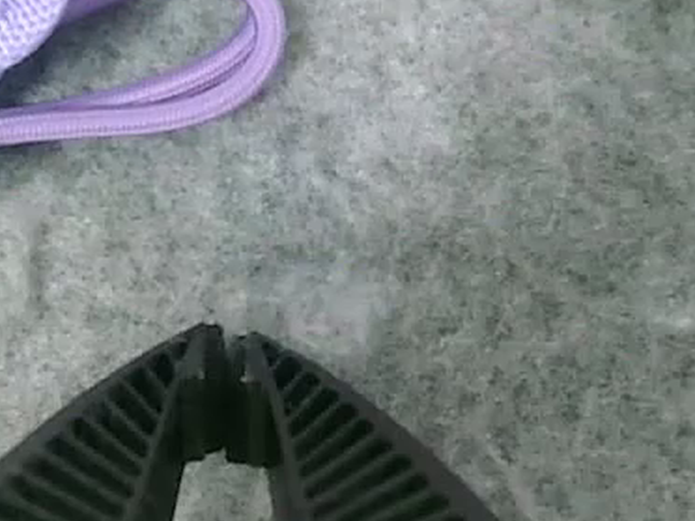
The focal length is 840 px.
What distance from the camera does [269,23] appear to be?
0.458 feet

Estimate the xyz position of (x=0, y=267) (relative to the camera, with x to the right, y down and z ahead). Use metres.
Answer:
(-0.058, 0.001, 0.137)

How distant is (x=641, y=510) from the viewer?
140mm

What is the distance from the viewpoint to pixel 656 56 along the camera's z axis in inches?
5.96

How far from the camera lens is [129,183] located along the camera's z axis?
14.1cm

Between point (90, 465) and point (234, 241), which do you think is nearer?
point (90, 465)

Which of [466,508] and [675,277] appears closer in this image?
[466,508]

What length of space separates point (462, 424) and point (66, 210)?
0.245 ft

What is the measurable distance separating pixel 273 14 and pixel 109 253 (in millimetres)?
49

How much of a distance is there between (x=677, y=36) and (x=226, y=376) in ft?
0.325

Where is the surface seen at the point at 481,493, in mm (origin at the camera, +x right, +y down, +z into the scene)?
(21, 37, 139)

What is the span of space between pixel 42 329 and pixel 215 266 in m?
0.030

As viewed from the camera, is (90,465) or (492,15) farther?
(492,15)

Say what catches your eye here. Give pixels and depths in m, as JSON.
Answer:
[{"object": "purple loop strap", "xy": [148, 101], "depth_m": 0.140}]

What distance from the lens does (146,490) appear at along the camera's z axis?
97 millimetres

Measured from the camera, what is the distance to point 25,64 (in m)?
0.143

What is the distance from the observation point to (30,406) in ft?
0.442

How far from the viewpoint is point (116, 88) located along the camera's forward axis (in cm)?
14.0
